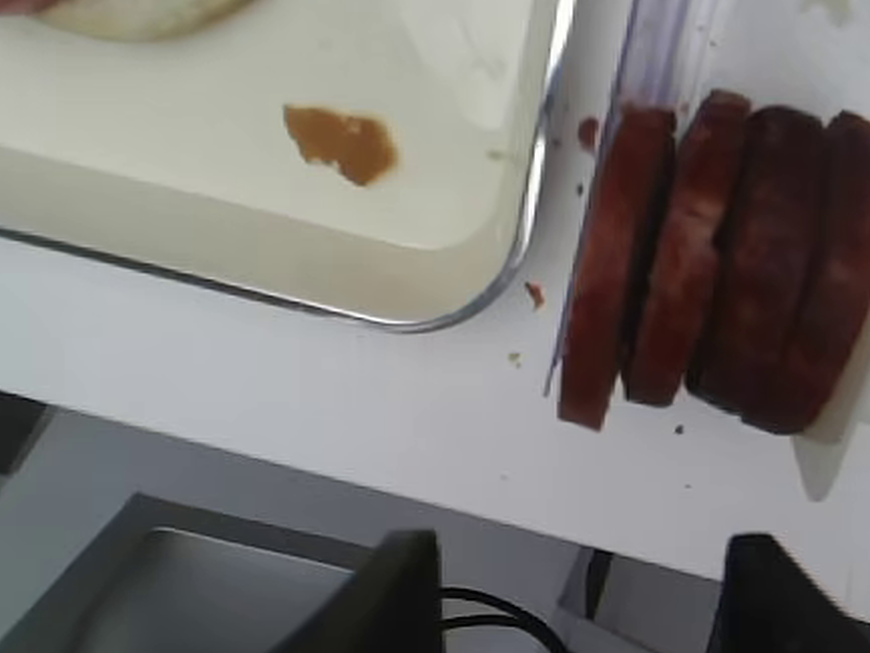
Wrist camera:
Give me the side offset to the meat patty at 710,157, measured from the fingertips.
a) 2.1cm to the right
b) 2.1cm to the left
a
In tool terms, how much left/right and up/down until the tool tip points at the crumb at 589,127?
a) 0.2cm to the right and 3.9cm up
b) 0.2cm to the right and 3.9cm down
a
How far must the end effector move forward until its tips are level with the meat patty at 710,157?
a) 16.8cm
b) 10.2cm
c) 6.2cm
c
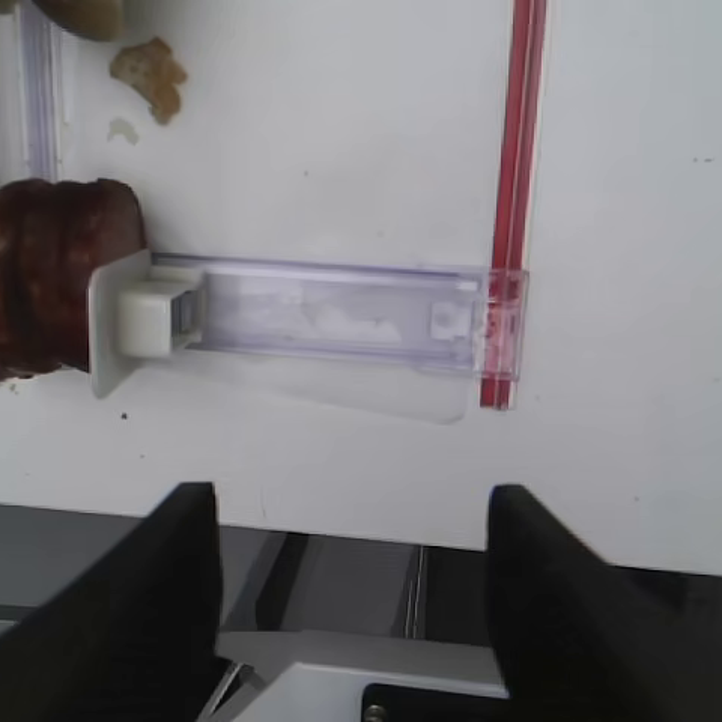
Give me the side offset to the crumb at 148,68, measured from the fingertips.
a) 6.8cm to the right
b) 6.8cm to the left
b
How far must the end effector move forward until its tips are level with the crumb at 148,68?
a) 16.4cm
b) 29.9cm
a
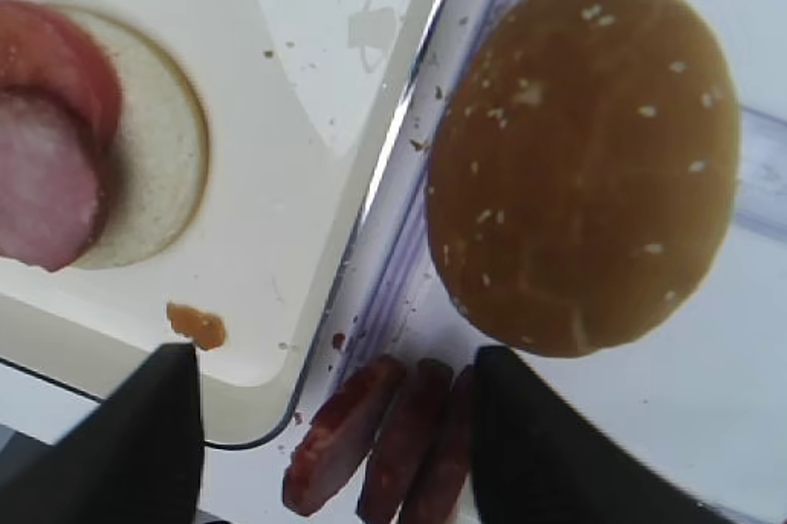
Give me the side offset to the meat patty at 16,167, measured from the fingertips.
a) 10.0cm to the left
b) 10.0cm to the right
a
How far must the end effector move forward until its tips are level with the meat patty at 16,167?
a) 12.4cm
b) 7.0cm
a
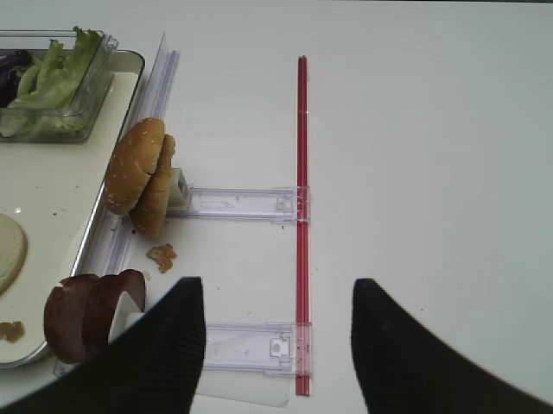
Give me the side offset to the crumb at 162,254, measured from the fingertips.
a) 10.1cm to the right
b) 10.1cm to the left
b
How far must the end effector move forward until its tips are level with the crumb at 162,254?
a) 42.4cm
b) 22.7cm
b
